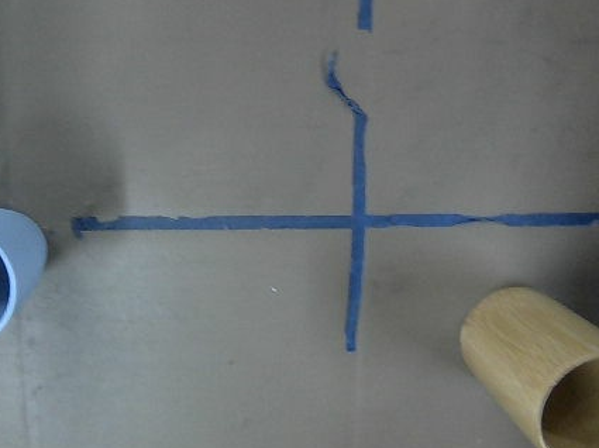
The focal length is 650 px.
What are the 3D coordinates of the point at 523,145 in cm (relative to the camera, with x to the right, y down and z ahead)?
(16.1, -5.6, 47.7)

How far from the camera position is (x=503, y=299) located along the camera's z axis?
0.479 meters

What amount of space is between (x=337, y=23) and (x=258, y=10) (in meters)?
0.055

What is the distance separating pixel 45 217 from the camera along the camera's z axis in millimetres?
462

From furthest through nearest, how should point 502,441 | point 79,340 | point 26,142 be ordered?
point 502,441, point 79,340, point 26,142

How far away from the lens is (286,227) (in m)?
0.476

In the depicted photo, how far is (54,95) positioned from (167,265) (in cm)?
14.3

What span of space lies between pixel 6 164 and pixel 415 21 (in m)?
0.302

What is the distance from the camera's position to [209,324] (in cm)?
48.7

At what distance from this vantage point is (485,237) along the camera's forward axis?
48.9 centimetres

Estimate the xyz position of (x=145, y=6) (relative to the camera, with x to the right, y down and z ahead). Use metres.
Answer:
(-0.104, -0.147, 0.439)

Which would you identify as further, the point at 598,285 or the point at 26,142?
the point at 598,285

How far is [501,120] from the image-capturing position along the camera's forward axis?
47.3cm

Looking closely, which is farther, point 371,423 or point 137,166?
point 371,423

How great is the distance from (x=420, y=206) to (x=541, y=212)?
3.56 inches

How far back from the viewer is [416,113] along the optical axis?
18.39 inches

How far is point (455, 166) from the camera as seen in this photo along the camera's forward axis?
1.564 feet
